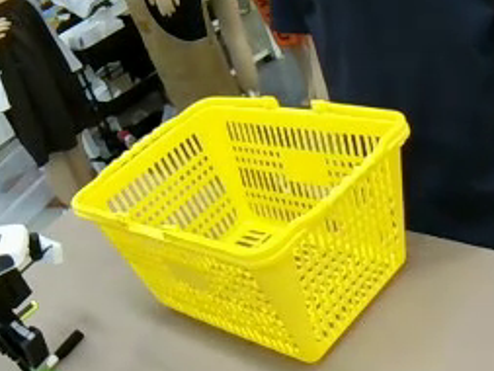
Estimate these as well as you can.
Query: How much is the width of the basket near (256, 209)?
Result: In reality, the basket near (256, 209) is 337 mm wide.
Query: From the camera, how far is the basket near (256, 209)?
Result: The basket near (256, 209) has a depth from the camera of 994 mm.
